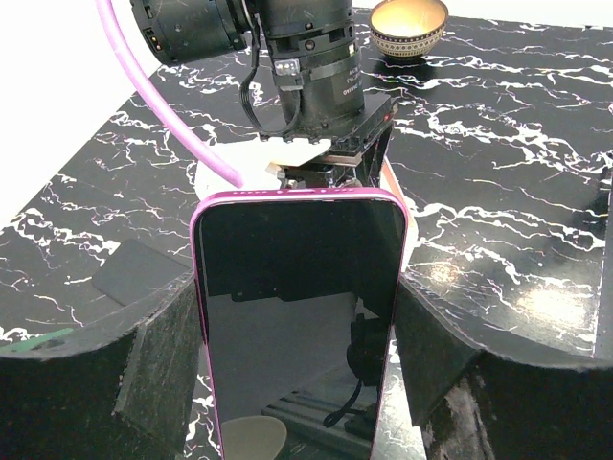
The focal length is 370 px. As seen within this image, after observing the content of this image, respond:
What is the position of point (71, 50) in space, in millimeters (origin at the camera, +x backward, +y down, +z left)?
(-535, -265, 343)

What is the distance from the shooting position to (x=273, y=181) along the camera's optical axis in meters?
0.193

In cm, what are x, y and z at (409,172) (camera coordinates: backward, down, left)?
(-45.9, -7.4, -12.5)

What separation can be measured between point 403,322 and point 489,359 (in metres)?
0.060

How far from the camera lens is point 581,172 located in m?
0.424

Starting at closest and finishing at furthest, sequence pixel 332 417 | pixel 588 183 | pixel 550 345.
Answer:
pixel 332 417
pixel 550 345
pixel 588 183

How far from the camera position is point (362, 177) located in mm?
253

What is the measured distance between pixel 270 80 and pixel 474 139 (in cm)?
32.4

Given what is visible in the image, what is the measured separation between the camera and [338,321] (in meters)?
0.137

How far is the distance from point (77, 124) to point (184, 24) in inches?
18.58

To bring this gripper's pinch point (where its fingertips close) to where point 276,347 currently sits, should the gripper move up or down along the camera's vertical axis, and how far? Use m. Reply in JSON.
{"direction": "down", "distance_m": 0.023}

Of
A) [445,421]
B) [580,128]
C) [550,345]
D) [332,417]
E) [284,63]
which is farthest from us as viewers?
[580,128]

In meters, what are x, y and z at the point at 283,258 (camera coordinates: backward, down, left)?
(-0.125, 0.008, 0.008)

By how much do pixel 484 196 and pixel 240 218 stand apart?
15.06 inches

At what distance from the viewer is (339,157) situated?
0.226 meters

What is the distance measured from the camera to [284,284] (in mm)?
129

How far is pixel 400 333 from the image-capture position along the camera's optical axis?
135 mm

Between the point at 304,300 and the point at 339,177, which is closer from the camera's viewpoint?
the point at 304,300

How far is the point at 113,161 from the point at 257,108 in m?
0.228

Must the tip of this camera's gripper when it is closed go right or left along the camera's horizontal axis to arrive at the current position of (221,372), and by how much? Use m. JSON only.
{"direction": "left", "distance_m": 0.031}

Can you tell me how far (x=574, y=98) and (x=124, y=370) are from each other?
0.600 m

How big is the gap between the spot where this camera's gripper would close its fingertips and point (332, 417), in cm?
5.8

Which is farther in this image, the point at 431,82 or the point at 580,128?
the point at 431,82

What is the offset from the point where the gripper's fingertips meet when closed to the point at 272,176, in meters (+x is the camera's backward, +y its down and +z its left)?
(-0.043, -0.048, 0.016)

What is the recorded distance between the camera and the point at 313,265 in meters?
0.127

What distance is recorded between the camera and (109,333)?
0.081m

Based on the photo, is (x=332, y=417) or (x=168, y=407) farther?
(x=332, y=417)
